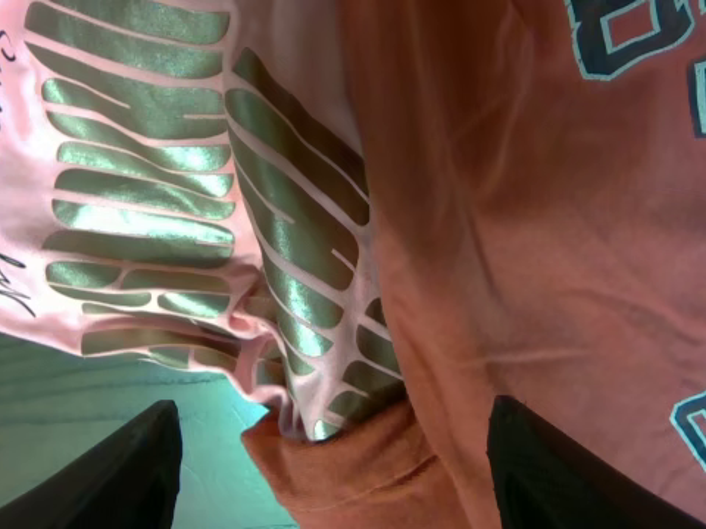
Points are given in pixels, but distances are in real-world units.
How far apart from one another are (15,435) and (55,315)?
67 mm

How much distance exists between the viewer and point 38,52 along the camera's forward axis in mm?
139

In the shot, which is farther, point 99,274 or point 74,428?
point 74,428

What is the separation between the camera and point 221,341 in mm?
181

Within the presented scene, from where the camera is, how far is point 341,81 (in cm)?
13.6

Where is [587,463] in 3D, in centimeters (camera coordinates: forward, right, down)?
(6.9, 3.3, 2.8)

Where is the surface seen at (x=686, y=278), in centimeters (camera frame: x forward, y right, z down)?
(15.3, 10.4, 0.4)

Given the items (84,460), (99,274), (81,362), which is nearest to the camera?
(84,460)

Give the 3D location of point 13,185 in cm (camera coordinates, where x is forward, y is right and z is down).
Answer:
(15.4, -11.4, -2.7)

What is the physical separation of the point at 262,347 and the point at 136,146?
8.3 centimetres

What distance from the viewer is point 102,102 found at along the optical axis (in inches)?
5.70

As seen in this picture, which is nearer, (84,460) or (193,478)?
(84,460)

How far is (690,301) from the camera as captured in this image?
0.155m

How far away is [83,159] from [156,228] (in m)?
0.032

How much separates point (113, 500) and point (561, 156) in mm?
143

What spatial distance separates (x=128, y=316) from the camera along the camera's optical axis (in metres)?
0.175

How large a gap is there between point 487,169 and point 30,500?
0.433 ft

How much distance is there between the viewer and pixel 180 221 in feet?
0.539

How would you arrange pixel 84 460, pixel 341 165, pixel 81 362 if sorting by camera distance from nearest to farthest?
1. pixel 84 460
2. pixel 341 165
3. pixel 81 362

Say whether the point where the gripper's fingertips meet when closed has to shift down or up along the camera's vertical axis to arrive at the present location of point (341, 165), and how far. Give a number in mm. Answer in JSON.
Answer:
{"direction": "up", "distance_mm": 64}

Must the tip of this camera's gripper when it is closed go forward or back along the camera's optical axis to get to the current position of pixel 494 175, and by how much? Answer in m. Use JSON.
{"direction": "forward", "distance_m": 0.050}

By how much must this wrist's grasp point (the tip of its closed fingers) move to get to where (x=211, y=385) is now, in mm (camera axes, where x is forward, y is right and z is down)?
(98, -54, 15)

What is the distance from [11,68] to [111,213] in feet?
0.172

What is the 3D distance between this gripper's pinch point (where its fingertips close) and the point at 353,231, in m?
0.070

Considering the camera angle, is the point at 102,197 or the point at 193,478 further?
the point at 193,478

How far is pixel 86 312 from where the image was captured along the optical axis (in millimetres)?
174

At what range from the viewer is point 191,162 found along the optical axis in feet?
0.502
